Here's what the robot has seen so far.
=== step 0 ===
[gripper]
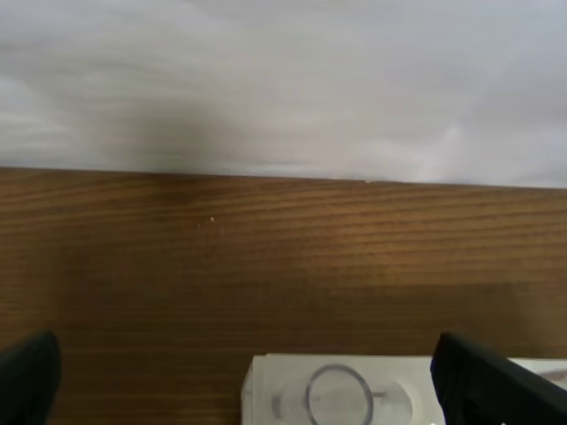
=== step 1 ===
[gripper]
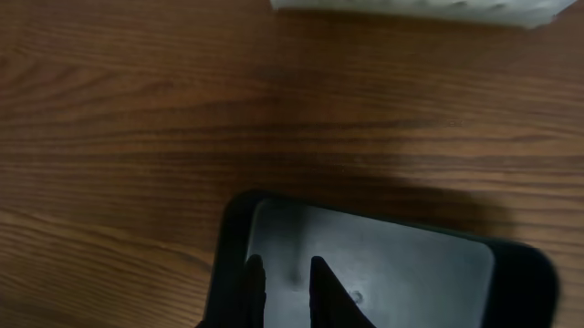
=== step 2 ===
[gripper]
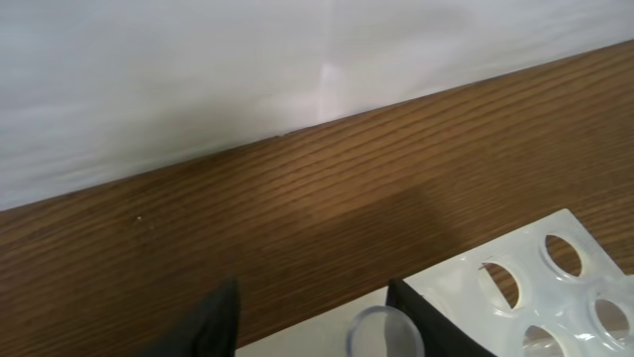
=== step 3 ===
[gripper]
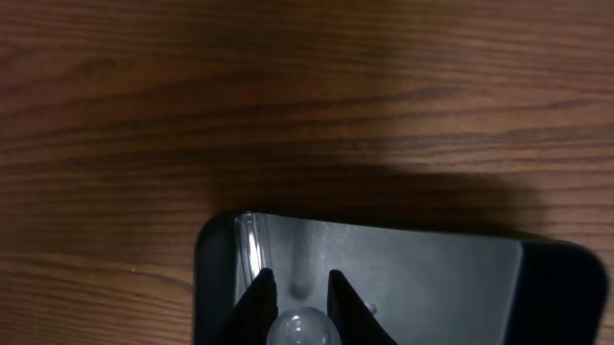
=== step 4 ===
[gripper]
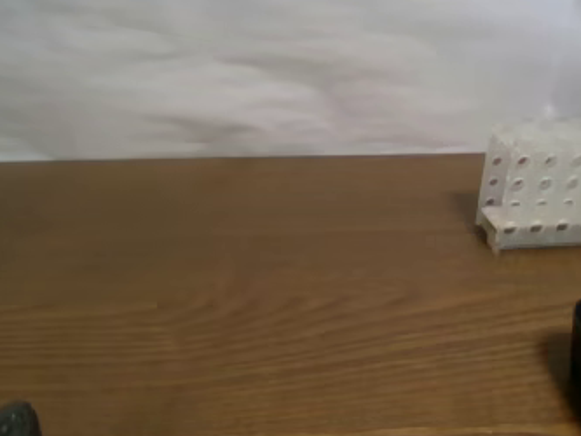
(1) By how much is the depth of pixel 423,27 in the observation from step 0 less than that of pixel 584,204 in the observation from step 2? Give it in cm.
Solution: 4 cm
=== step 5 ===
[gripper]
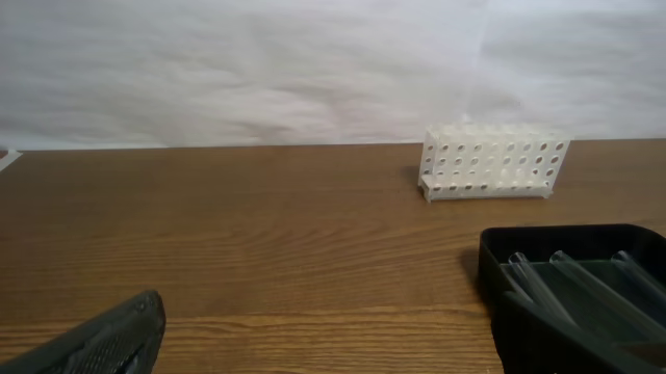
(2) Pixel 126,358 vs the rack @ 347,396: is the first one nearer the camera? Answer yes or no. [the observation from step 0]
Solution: no
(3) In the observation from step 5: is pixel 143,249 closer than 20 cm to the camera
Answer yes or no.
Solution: no
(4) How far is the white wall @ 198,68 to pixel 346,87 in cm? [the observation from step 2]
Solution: 11 cm
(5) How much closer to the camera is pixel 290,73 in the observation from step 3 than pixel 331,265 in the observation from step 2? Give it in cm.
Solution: 4 cm
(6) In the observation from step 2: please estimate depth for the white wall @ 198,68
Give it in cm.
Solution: 19 cm
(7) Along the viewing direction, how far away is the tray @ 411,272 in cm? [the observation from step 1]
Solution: 20 cm
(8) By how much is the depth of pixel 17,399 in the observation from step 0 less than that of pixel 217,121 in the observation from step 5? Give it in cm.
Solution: 53 cm
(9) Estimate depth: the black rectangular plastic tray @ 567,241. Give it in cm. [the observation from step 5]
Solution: 35 cm
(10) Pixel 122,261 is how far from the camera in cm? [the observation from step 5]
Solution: 37 cm
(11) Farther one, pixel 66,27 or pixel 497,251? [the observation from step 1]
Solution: pixel 66,27
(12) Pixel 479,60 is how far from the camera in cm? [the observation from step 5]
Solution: 57 cm
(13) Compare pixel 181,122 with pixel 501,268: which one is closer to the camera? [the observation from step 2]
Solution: pixel 501,268
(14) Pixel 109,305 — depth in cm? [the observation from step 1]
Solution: 23 cm
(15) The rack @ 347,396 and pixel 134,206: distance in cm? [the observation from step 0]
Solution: 19 cm
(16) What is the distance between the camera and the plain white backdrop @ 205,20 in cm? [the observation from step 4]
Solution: 56 cm
